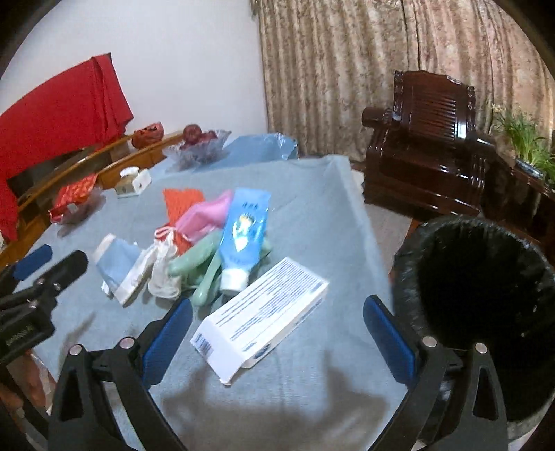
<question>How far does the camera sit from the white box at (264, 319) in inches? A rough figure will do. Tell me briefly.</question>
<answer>The camera is 6 inches from the white box at (264, 319).</answer>
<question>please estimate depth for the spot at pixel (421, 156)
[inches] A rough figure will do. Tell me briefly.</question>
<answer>Maybe 41 inches.</answer>
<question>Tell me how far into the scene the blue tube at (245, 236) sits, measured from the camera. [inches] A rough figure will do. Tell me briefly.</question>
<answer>9 inches.</answer>
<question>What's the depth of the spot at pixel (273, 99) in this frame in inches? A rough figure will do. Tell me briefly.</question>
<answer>Depth: 86 inches.</answer>
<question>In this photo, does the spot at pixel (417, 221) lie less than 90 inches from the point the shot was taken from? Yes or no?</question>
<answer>yes</answer>
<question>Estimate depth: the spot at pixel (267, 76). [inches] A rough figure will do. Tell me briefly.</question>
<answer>80 inches.</answer>
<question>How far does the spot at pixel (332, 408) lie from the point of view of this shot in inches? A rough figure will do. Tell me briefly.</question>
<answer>I'd say 5 inches.</answer>
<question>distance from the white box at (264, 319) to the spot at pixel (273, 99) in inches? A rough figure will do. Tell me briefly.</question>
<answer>That's roughly 104 inches.</answer>
